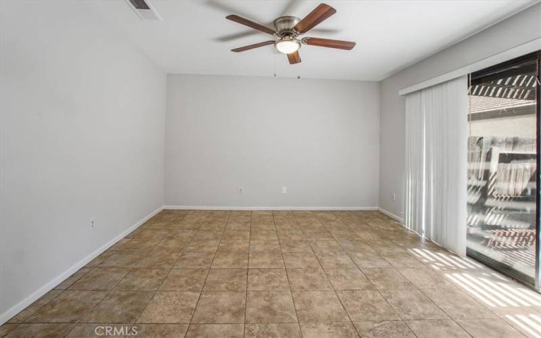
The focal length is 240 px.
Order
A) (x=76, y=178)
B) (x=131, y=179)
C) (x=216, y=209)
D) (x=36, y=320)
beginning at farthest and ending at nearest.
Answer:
(x=216, y=209) > (x=131, y=179) > (x=76, y=178) > (x=36, y=320)

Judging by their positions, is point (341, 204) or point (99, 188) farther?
point (341, 204)

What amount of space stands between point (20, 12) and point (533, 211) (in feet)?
14.9

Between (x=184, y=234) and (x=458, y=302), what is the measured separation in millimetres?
3100

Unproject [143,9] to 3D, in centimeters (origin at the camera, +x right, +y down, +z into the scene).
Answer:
(-129, -162, 245)

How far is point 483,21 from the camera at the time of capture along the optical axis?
2.47m

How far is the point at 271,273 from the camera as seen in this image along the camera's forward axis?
2.39 m

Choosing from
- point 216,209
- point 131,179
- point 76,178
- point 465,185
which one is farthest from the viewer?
point 216,209

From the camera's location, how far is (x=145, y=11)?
247 cm

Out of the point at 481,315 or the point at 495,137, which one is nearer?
the point at 481,315

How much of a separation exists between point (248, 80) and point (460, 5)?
129 inches

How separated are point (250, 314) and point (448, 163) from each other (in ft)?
9.47

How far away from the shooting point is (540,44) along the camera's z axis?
2080 mm

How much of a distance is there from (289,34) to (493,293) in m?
3.08

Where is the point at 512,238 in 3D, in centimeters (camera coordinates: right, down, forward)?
(245, 70, 245)

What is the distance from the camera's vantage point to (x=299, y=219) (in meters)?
4.27

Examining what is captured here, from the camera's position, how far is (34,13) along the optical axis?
6.07ft

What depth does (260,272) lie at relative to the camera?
2.40m

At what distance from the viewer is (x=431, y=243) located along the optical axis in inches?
127

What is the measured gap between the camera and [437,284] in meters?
2.24

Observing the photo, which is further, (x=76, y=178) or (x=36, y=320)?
(x=76, y=178)

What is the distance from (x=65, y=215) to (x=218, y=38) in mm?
2567

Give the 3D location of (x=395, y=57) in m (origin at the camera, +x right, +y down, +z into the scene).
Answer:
(1.84, -1.65, 3.56)
